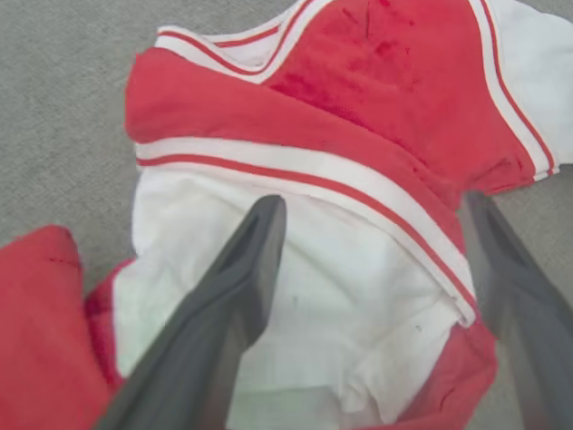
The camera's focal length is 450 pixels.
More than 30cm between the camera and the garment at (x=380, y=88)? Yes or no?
No.
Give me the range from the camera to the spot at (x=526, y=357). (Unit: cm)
Approximately 6.4cm.
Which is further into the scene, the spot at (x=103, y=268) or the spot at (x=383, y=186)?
The spot at (x=103, y=268).
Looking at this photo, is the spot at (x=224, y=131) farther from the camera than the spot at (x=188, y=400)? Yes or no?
Yes.
